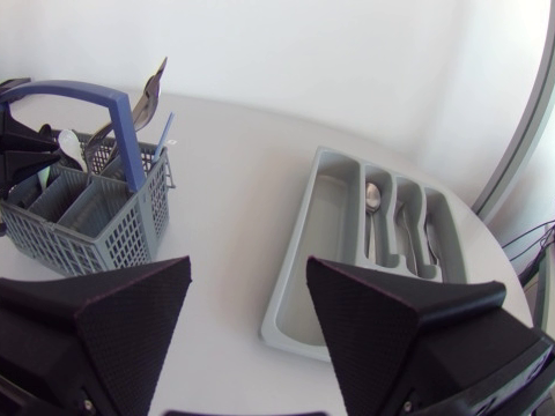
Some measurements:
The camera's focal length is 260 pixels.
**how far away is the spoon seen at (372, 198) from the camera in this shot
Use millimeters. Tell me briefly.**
In this image, the depth of the spoon seen at (372, 198) is roughly 453 millimeters.

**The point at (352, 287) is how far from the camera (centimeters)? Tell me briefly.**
Along the camera's viewing axis, the point at (352, 287) is 8 centimeters out.

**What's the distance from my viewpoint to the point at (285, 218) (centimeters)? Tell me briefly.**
The camera is separated from the point at (285, 218) by 40 centimeters.

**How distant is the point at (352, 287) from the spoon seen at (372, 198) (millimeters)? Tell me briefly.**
The distance separating the spoon seen at (372, 198) and the point at (352, 287) is roughly 406 millimeters.

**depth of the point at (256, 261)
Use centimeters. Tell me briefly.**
The point at (256, 261) has a depth from the camera of 33 centimeters.

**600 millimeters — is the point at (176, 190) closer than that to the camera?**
yep

